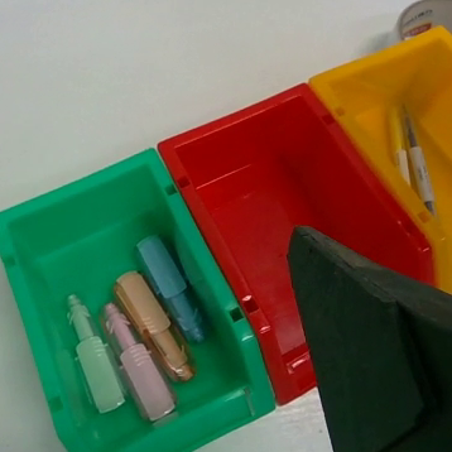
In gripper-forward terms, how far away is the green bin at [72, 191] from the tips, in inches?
Approx. 4.6 in.
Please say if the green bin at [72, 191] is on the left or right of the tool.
Left, I think.
